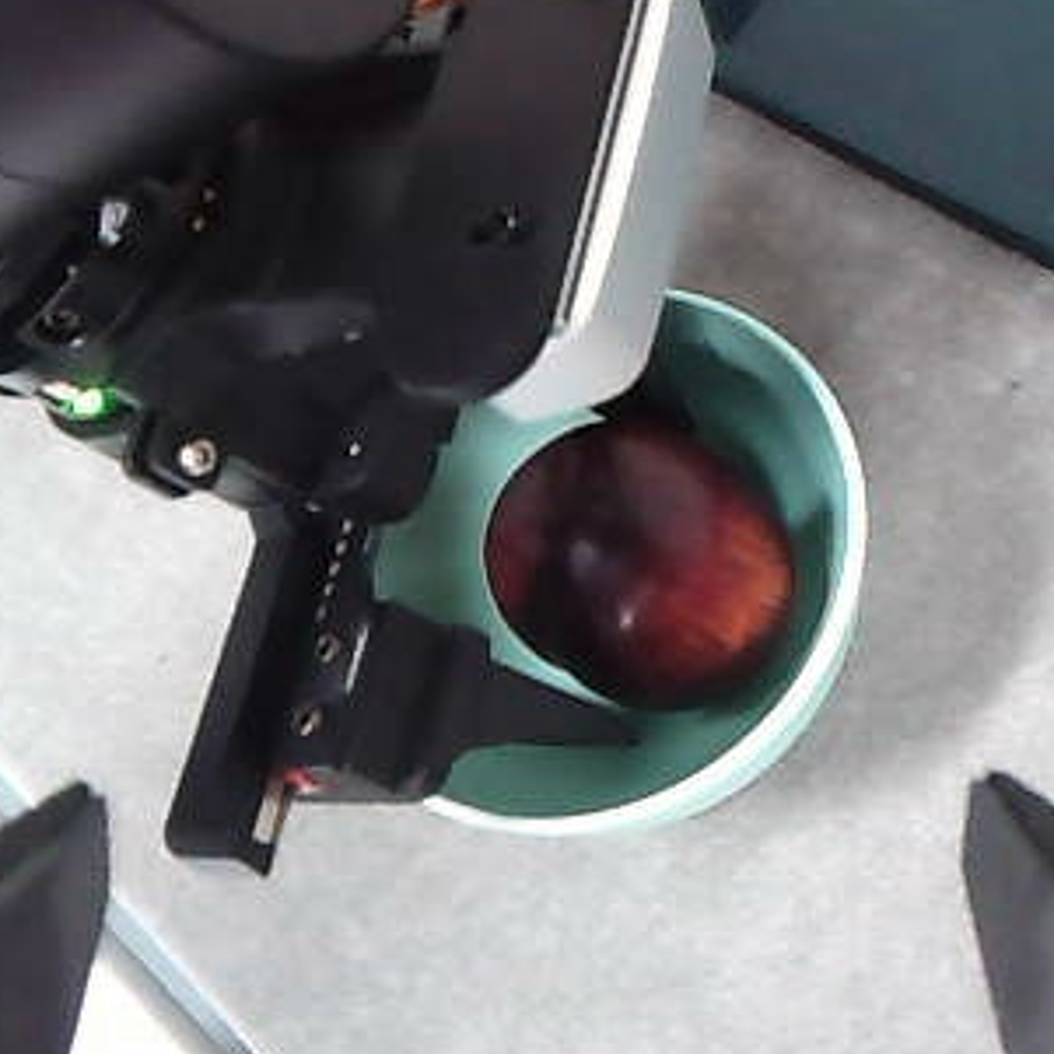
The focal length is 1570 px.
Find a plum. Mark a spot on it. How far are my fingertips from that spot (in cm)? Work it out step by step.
Where the fingertips would meet: pixel (548, 829), depth ≈ 12.3 cm
Plum: pixel (642, 562), depth ≈ 30.6 cm
Ahead = object depth - fingertip depth = 30.6 - 12.3 = 18.3 cm
Right of the fingertips ≈ 2.0 cm
Down from the fingertips ≈ -0.8 cm
Distance = √(ahead² + right² + down²) = √(18.3² + 2.0² + (-0.8)²) = 18.4 cm
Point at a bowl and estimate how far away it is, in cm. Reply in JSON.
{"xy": [821, 562], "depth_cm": 31.8}
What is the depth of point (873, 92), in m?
0.40
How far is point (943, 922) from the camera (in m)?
0.32
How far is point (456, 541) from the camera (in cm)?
34.9
